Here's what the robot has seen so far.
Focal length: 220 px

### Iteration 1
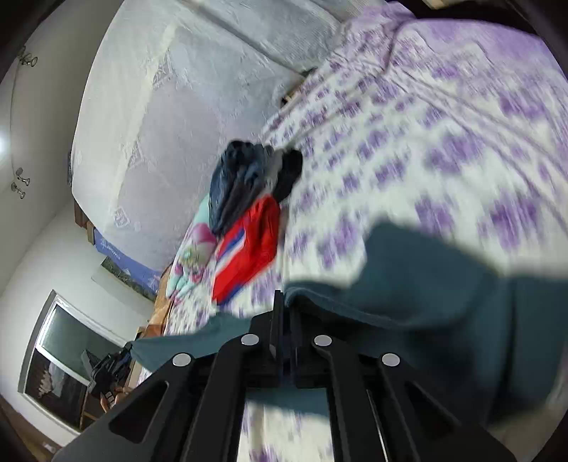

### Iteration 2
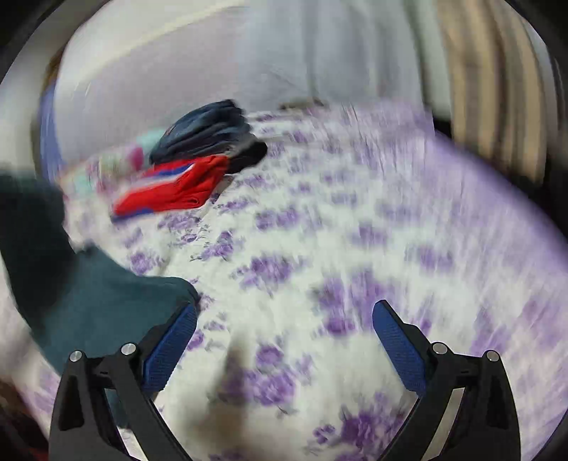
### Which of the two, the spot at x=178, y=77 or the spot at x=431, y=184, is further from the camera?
The spot at x=178, y=77

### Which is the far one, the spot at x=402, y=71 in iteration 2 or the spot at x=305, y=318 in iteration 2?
The spot at x=402, y=71 in iteration 2

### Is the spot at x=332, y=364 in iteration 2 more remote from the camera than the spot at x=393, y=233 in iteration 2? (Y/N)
N

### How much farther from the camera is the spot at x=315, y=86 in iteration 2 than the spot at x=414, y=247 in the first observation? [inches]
19.1 inches

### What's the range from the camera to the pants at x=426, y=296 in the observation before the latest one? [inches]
Approximately 4.5 inches

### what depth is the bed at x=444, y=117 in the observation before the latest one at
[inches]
Approximately 6.3 inches

